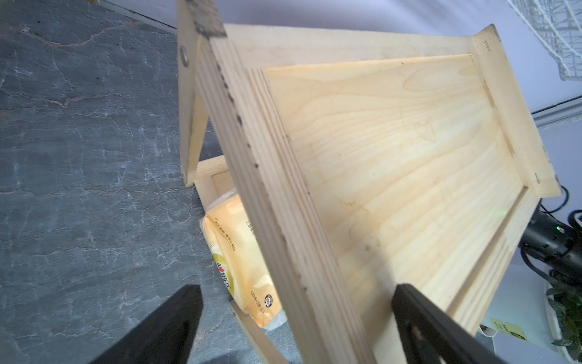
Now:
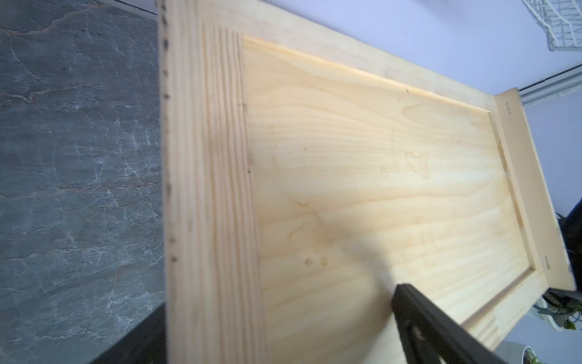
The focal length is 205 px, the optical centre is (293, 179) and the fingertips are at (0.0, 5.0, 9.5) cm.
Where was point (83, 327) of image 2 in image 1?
[95, 326]
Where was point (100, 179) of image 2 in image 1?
[121, 182]
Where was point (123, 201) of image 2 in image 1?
[142, 205]
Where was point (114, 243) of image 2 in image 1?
[130, 245]
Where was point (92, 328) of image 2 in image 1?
[103, 328]
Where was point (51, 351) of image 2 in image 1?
[63, 348]
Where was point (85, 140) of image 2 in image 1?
[111, 145]
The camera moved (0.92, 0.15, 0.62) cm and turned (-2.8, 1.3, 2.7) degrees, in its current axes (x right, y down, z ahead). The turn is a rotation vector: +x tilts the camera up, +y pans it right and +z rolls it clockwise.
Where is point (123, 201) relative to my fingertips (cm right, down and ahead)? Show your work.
Match in image 1: (142, 205)
Lens distortion: small, but non-square pixels can throw off triangulation
Depth ≈ 22.3 cm
Right of the camera = (x − centre x) × depth / focal length = (123 − 293) × 22.3 / 205 = -18.5 cm
Down from the camera = (y − centre y) × depth / focal length = (201 − 179) × 22.3 / 205 = 2.4 cm
Offset = (right, down, depth) − fingertips = (-18.5, 2.4, 22.3) − (0.0, 5.0, 9.5) = (-18.5, -2.6, 12.8) cm
If I closed now, would that point be between the fingertips? no
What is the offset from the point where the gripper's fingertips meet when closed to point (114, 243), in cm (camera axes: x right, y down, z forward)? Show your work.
Match in image 1: (130, 245)
Lens distortion: small
With the camera's turn undone = (130, 245) rotated by (2.8, -1.3, -2.7) degrees = (128, 243)
Parallax in x = 128 − 114 = 14 px
Pixels from centre = 128 − 293 = -165 px
Depth = (focal length × move right − pixels from centre × move ahead) / parallax = (205 × 0.92 − (-165) × 0.62) / 14 = (188.6 − (-102.3)) / 14 = 290.9 / 14 = 20.8 cm
Right of the camera ≈ -18.2 cm
Down from the camera ≈ 6.1 cm
Offset = (right, down, depth) − fingertips = (-18.2, 6.1, 20.8) − (0.0, 5.0, 9.5) = (-18.2, 1.1, 11.3) cm
If I closed now, would that point be between the fingertips? no
